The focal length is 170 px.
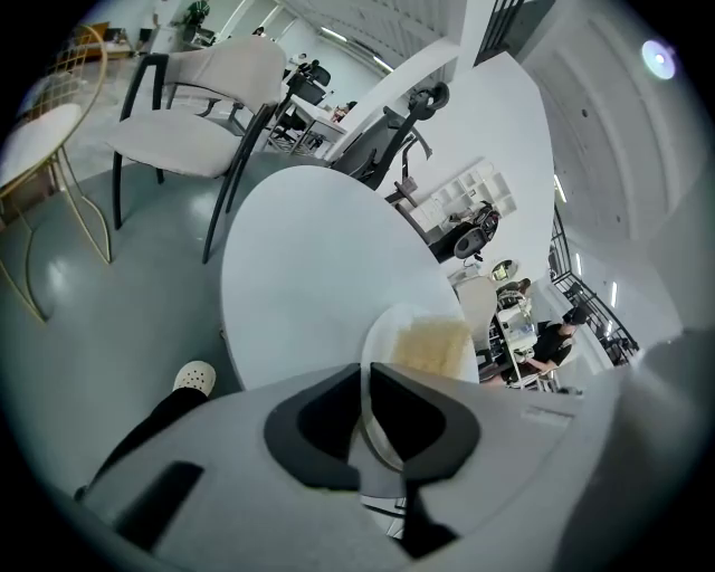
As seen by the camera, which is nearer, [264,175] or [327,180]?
[327,180]

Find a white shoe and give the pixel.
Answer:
[194, 377]

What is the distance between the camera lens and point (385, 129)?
1275 millimetres

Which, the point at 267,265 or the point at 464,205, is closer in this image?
the point at 267,265

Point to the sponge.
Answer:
(432,348)

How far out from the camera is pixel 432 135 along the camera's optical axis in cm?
196.1

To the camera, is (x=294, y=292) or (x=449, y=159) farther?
(x=449, y=159)

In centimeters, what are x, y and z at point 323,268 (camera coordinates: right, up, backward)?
(-3.3, 1.2, -14.0)

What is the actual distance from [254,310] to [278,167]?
1647mm

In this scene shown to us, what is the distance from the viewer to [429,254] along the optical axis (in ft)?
1.367

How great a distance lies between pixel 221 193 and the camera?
1.323 ft

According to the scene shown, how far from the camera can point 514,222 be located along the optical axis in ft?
6.944

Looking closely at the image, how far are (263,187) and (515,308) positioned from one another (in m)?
1.753

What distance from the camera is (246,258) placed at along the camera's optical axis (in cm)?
9.5

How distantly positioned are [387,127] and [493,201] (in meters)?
1.977

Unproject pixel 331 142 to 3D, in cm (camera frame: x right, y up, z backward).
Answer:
(-40.6, 178.8, -177.3)

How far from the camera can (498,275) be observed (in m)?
2.613

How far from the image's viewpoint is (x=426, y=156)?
1.456 m

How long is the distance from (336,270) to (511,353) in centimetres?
140.9
